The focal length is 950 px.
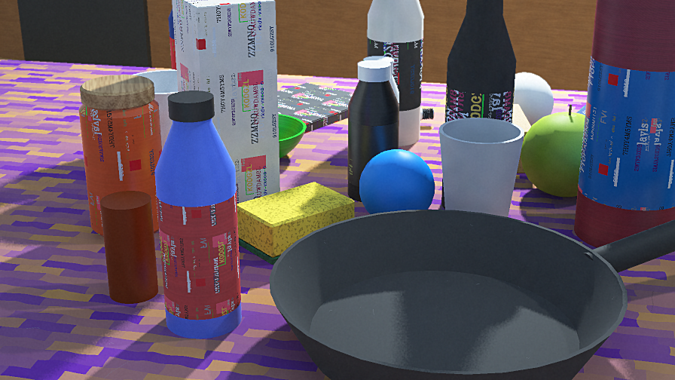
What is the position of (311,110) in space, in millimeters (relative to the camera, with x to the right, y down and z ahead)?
(-31, -94, 1128)

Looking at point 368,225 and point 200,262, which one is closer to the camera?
point 200,262

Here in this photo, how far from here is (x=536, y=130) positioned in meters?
0.882

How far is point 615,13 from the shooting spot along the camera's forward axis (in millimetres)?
730

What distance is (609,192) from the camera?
2.541ft

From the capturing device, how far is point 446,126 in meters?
0.806

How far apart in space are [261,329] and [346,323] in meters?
0.060

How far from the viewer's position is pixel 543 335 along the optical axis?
65.7 cm

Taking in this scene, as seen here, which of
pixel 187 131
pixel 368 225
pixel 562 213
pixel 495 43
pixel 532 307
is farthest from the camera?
pixel 562 213

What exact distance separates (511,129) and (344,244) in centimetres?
18.5

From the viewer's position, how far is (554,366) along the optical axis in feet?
1.813

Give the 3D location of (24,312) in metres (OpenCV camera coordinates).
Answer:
(-0.229, 0.090, 0.696)

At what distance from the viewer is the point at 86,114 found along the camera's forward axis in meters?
0.773

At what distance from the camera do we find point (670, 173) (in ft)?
2.496

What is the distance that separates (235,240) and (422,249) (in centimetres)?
16.9

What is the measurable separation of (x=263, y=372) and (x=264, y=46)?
30.4 cm

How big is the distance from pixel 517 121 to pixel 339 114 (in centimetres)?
23.4

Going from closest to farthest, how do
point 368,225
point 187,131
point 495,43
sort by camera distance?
1. point 187,131
2. point 368,225
3. point 495,43

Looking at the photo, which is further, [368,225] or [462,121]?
[462,121]

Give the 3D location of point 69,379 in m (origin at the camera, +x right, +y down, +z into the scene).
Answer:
(-0.173, 0.122, 0.613)

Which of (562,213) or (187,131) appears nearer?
(187,131)

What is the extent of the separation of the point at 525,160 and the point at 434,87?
39.0 cm

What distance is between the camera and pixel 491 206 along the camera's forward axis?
786 millimetres
